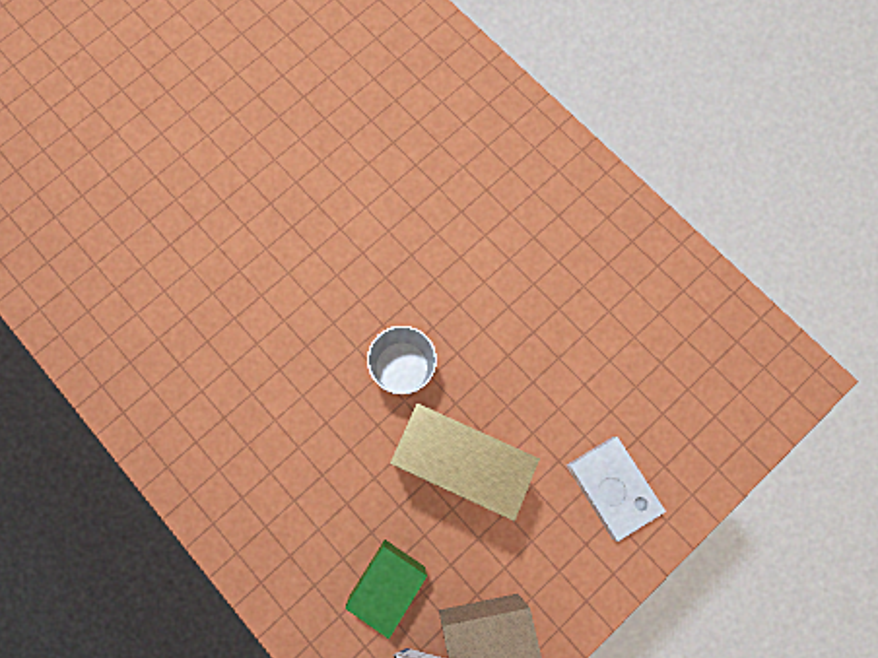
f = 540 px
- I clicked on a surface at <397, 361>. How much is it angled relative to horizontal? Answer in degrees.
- Around 0°.
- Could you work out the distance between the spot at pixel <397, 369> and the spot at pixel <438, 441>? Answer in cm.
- Around 15.5 cm.
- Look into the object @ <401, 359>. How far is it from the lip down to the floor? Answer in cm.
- Around 6.1 cm.
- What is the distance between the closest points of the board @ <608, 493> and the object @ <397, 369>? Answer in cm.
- Around 19.7 cm.
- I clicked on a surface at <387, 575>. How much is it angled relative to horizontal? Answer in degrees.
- Around 0°.
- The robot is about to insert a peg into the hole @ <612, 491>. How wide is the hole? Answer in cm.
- Around 3.4 cm.
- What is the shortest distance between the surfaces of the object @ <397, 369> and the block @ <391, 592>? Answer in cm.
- Around 16.9 cm.
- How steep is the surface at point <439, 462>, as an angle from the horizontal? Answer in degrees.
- Around 0°.
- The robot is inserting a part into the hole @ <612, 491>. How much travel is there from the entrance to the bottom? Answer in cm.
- Around 0.5 cm.
